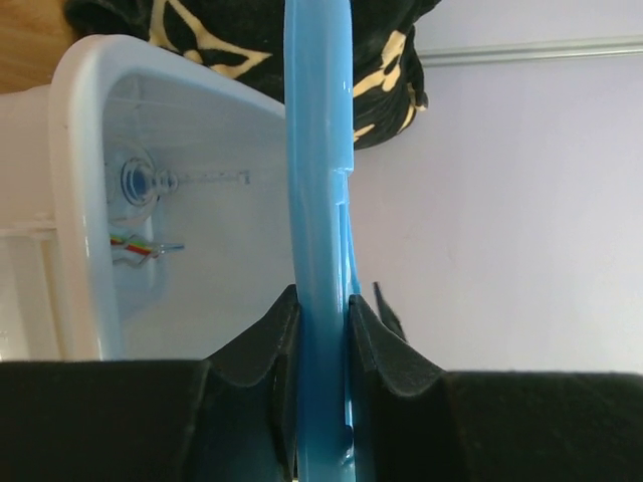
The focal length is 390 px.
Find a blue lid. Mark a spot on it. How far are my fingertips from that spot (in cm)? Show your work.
Where the fingertips would meet: at (325, 293), depth ≈ 14.9 cm
Blue lid: at (317, 40), depth ≈ 11.7 cm
Forward = object depth - fingertip depth = 11.7 - 14.9 = -3.2 cm
Right of the fingertips ≈ -0.2 cm
Down from the fingertips ≈ -8.0 cm
Distance = √(forward² + right² + down²) = √((-3.2)² + (-0.2)² + (-8.0)²) = 8.6 cm
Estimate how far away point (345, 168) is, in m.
0.117
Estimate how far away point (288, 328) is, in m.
0.099
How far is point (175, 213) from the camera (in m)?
0.460
